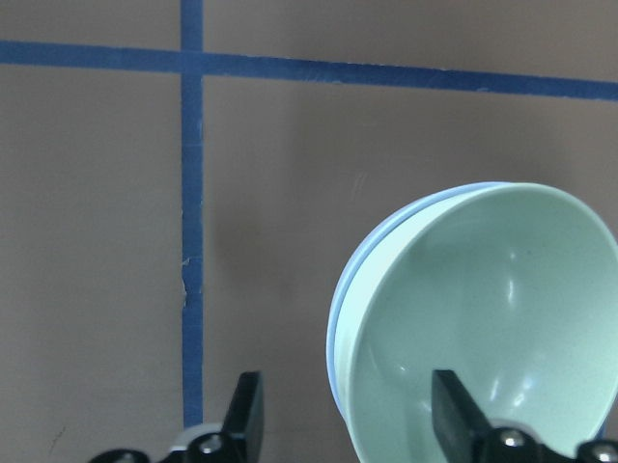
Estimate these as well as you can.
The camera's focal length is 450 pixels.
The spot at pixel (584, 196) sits 24.5 centimetres from the camera.
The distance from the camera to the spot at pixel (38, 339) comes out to 21.9 centimetres.
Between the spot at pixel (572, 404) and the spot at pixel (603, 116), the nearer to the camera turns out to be the spot at pixel (572, 404).
